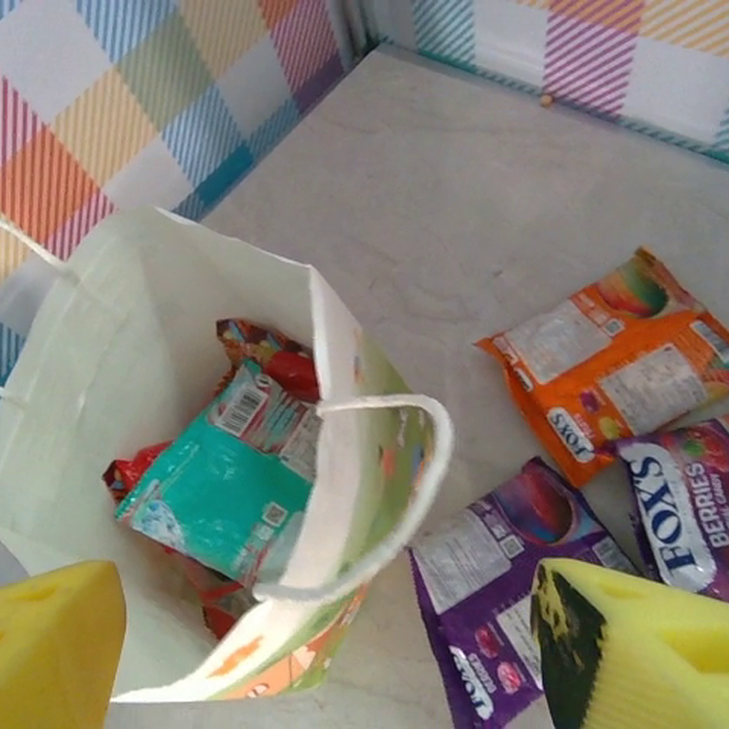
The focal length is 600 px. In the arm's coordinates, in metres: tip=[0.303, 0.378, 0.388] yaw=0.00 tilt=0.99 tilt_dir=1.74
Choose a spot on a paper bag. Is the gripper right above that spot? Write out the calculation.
Paper bag: pixel (66, 350)
Where the gripper would land: (452, 672)
Error right in the image ≈ -0.180 m
Error up in the image ≈ 0.154 m
Image right, in the arm's axes = (cos(yaw), sin(yaw)) = (cos(0.00), sin(0.00)) = (1.000, 0.000)
Image up, in the arm's axes = (-sin(yaw), cos(yaw)) = (0.000, 1.000)
Move = error right · image right + error up · image up = -0.180 · (1.000, 0.000) + 0.154 · (0.000, 1.000) = (-0.180, 0.154) m
Goal = tip + move = (0.303, 0.378) + (-0.180, 0.154) = (0.123, 0.532) m
Length of the move = √((-0.180)² + 0.154²) = 0.237 m
Lined up (within 0.02 m)? 0.237 ≥ 0.02, so no
